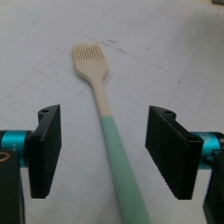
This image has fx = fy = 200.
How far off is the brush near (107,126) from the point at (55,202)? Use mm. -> Roughly 67 mm.
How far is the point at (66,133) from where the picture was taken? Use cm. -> I'd estimate 15.3 cm.
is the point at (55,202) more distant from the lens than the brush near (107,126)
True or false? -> false
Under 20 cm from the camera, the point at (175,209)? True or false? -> true
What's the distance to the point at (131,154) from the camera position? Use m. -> That's 0.153 m.
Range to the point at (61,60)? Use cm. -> About 20.3 cm from the camera.
